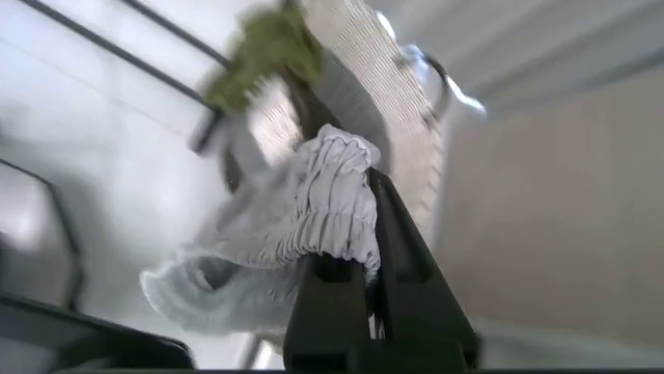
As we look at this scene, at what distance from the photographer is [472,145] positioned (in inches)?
51.49

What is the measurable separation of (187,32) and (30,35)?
0.341m

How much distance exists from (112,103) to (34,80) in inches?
5.90

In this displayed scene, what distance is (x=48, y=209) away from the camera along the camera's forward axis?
0.512 meters

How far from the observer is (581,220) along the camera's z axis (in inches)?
35.77

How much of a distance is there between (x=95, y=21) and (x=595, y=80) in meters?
1.530

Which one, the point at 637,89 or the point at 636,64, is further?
the point at 636,64

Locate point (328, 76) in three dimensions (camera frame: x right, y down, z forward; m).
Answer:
(-0.004, -0.276, 0.842)

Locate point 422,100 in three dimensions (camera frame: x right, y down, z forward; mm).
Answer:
(188, -174, 678)

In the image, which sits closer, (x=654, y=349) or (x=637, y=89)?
(x=654, y=349)

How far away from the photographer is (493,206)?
113.0cm

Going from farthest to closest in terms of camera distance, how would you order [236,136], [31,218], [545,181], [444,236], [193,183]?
[444,236], [545,181], [193,183], [236,136], [31,218]

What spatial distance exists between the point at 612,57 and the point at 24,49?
1669 mm

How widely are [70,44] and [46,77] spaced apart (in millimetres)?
100

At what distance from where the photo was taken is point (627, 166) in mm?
876

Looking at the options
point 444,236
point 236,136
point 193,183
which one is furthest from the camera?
point 444,236

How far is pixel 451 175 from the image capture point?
1324 millimetres

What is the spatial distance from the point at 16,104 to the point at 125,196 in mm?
286

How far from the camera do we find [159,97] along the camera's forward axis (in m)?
0.857

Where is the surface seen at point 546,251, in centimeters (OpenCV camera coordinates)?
(61.7, 18.7, 94.5)

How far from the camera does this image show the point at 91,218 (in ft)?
2.417

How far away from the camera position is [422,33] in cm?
124.8

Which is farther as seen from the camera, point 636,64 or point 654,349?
point 636,64
